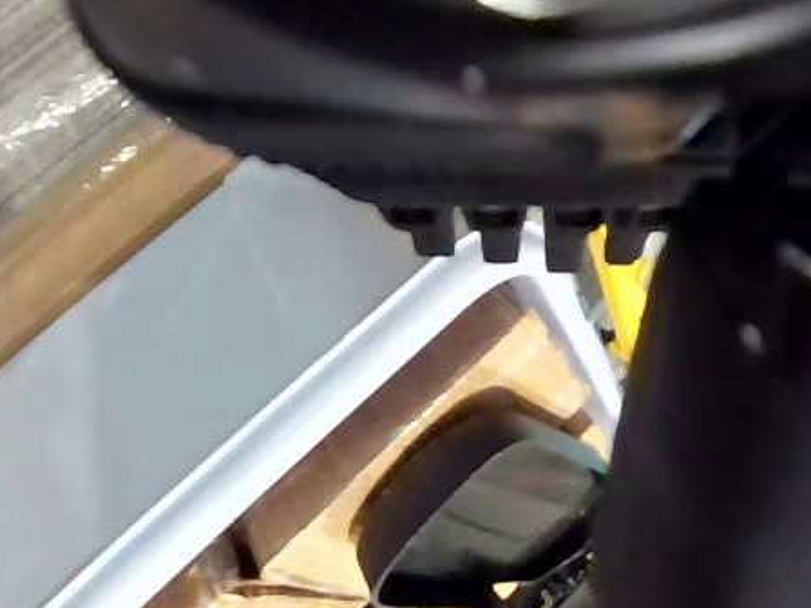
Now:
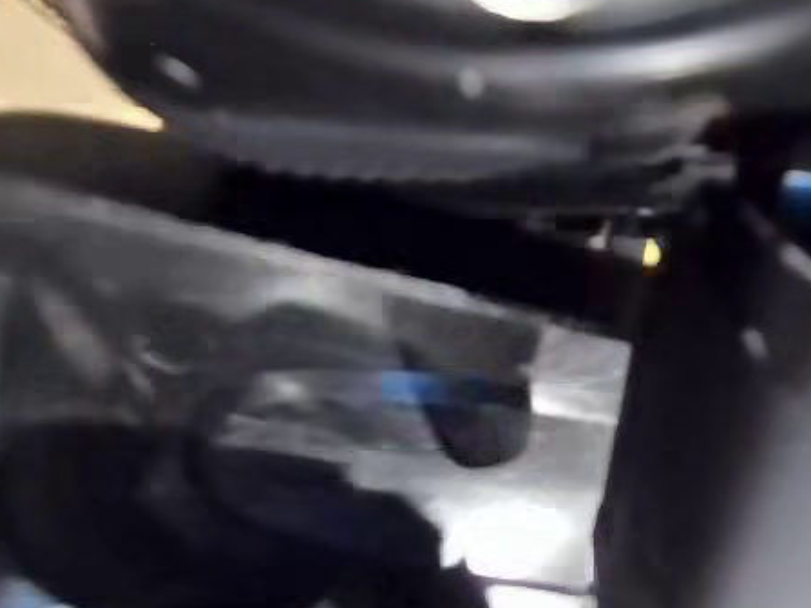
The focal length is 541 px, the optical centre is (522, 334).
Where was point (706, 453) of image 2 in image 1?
on the gripper
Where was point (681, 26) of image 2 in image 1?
on the gripper
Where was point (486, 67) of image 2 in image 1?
moved
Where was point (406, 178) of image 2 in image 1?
on the gripper
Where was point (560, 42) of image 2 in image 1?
moved
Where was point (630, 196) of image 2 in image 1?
on the gripper
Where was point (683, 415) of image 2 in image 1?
on the gripper
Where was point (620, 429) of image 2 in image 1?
on the gripper
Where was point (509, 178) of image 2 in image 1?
on the gripper
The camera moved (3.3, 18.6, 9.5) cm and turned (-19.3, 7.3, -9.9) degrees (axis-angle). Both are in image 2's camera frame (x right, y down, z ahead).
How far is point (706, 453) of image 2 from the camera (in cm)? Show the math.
In image 1: it moves with the camera, so can't triangulate
Depth by eye ≈ 5.7 cm
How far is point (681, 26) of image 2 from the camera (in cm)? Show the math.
In image 1: it moves with the camera, so can't triangulate
Depth by eye ≈ 4.6 cm
